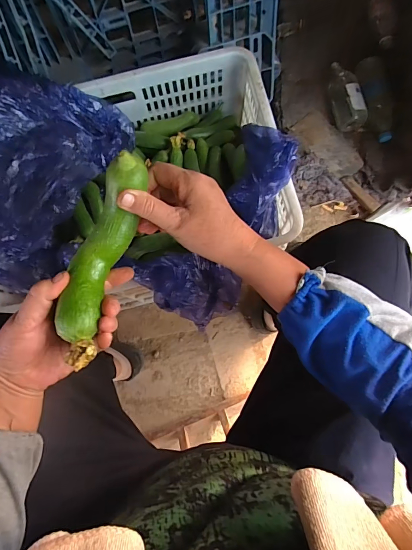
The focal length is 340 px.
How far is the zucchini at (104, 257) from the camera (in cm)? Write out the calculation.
Endpoints: (136, 153), (68, 360)
Real span ≈ 21.1 cm
Span in pixels = sqrt((136 - 68)^2 + (360 - 153)^2) = 218 px
Depth = focal length * real span / span in pixels = 340 * 21.1 / 218 = 32.9 cm
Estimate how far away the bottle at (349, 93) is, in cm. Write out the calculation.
Endpoints: (335, 62), (355, 131)
Real span ≈ 19.0 cm
Span in pixels = sqrt((355 - 335)^2 + (131 - 62)^2) = 72 px
Depth = focal length * real span / span in pixels = 340 * 19.0 / 72 = 89.7 cm
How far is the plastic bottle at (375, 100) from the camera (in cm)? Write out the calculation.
Endpoints: (366, 57), (385, 141)
Real span ≈ 22.8 cm
Span in pixels = sqrt((385 - 366)^2 + (141 - 57)^2) = 86 px
Depth = focal length * real span / span in pixels = 340 * 22.8 / 86 = 90.1 cm
